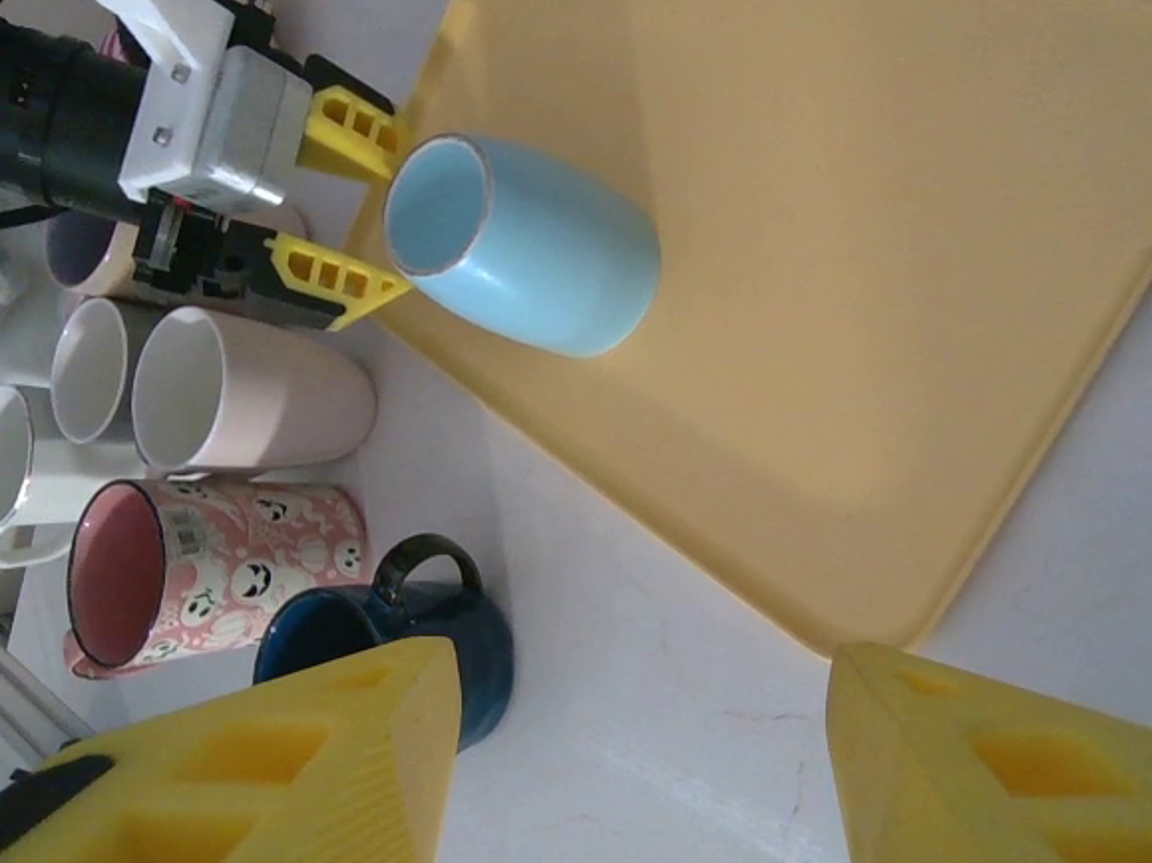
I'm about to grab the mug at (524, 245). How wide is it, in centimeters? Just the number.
7.5
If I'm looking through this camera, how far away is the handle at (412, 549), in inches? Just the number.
12.9
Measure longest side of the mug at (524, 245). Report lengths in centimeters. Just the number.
12.2
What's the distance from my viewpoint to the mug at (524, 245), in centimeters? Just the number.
30.1
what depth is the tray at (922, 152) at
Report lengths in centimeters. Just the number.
30.5
